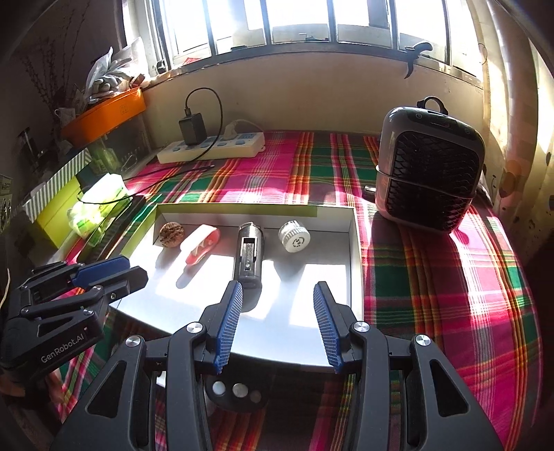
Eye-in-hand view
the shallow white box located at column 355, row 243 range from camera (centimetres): 18.2
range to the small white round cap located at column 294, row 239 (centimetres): 19.8
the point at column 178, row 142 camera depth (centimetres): 46.7
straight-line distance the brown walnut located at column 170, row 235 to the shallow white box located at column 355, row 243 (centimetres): 19.4
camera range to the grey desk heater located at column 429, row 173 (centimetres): 16.0
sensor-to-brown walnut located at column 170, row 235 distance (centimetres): 22.1
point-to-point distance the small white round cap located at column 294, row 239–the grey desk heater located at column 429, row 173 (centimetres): 15.0
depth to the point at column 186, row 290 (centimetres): 19.5
